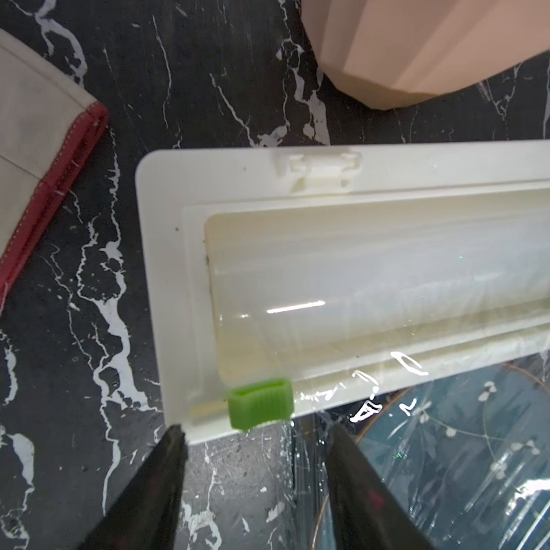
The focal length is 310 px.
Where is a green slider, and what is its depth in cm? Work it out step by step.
Position in the image: (261, 402)
Edge pixels: (228, 413), (293, 396)
Size in pixels = √((293 - 228)² + (413 - 396)²) = 67 px
Actual size ≈ 2.2 cm
Depth = focal length · actual size / size in pixels = 310 · 2.2 / 67 = 10.2 cm
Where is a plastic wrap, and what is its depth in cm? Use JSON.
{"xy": [534, 468], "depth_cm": 25.2}
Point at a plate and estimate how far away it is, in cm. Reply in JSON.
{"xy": [470, 428], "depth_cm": 23.0}
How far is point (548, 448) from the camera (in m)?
0.255
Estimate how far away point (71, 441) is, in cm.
16.4
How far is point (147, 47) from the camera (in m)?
0.162
